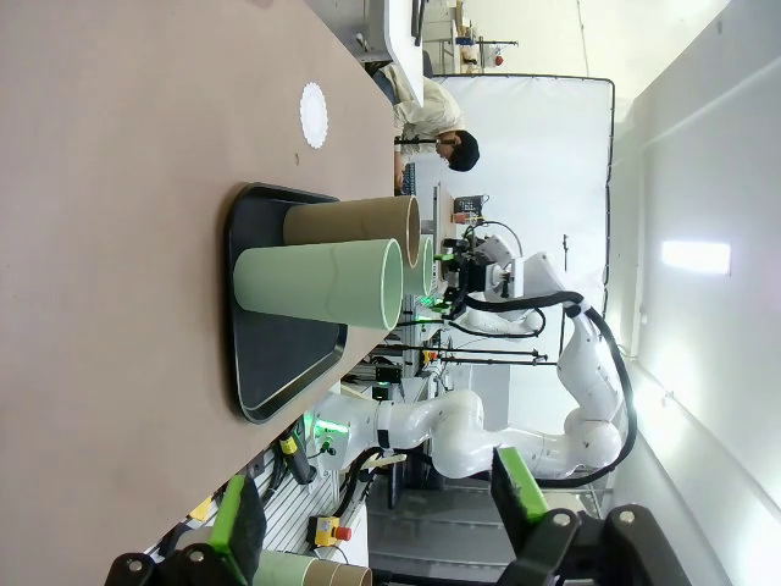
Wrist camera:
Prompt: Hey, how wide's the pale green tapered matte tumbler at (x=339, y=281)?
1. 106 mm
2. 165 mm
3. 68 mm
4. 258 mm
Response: 3

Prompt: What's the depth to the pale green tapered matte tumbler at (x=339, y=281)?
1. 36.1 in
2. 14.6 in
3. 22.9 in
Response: 2

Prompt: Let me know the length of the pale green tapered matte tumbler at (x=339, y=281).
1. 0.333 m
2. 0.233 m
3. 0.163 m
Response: 3

